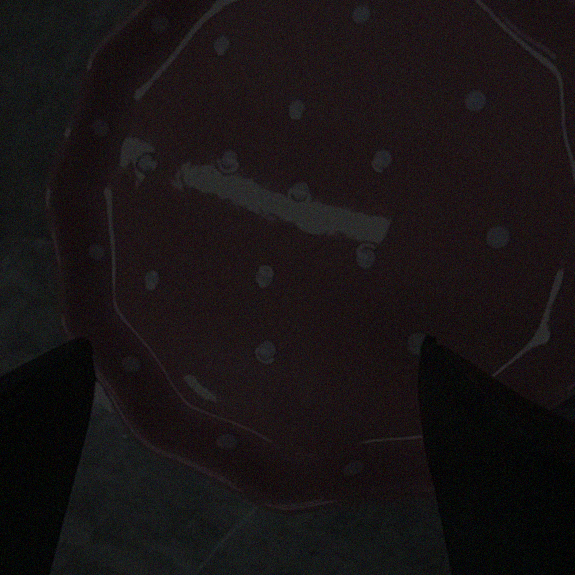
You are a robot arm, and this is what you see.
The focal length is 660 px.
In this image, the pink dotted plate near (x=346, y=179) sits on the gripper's right.
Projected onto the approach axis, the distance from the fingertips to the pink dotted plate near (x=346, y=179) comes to 8.3 cm.
